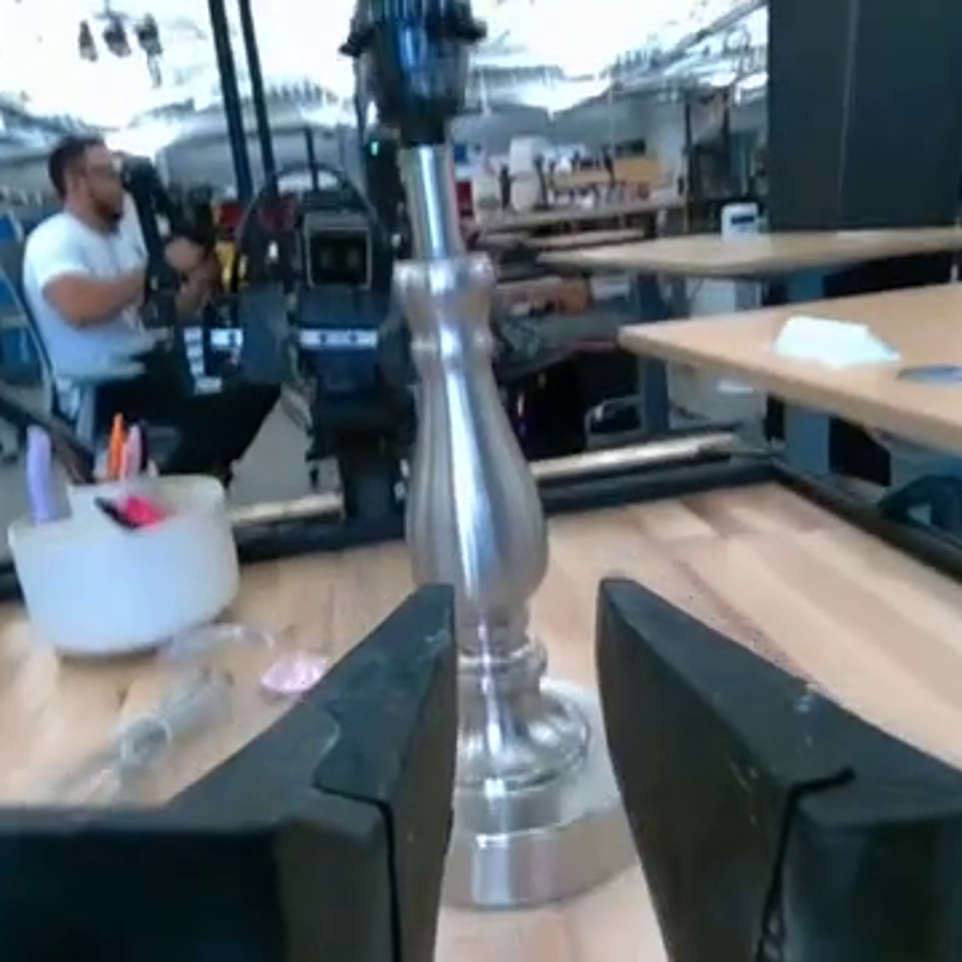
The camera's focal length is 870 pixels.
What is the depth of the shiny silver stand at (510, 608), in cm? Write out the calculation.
Actual size ≈ 24.9 cm
Edges: (473, 254), (541, 900)
Size in the image = √((541 − 473)² + (900 − 254)²) = 650 px
Depth = focal length × actual size / size in the image = 870 × 24.9 / 650 = 33.3 cm
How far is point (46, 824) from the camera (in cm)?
3.5
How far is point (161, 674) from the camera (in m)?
0.570
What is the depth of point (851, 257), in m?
1.924
